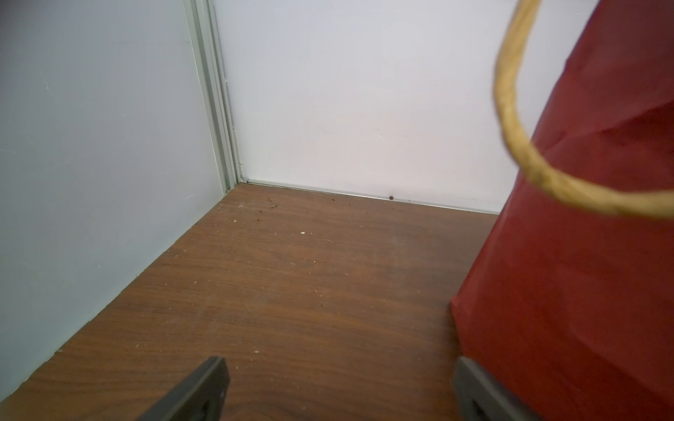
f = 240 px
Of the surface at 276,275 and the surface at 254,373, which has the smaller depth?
The surface at 254,373

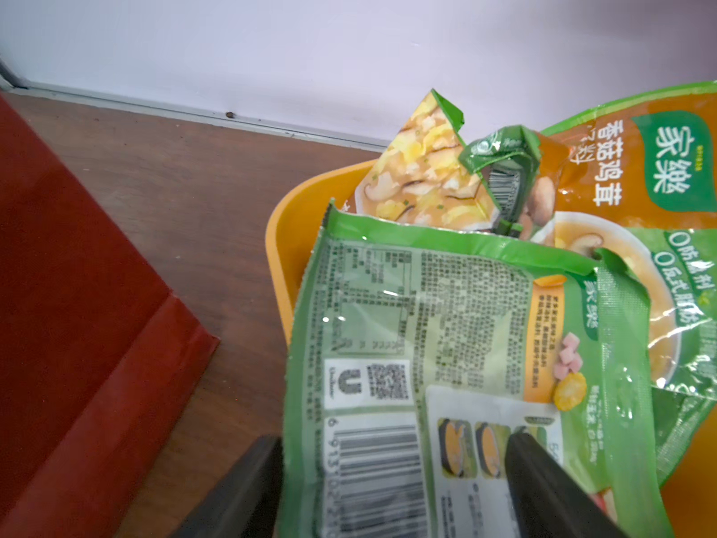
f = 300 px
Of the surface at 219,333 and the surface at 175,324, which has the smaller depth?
The surface at 175,324

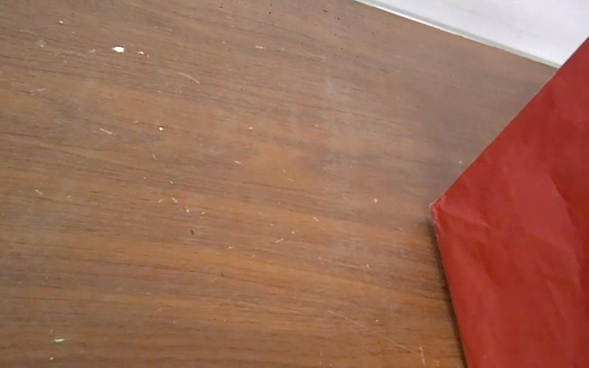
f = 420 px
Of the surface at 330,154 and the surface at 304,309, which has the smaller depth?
The surface at 304,309

